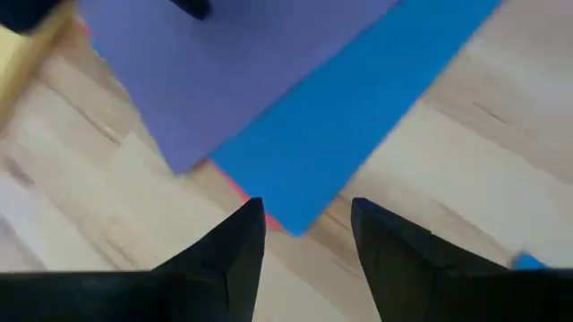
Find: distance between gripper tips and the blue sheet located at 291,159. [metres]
0.084 m
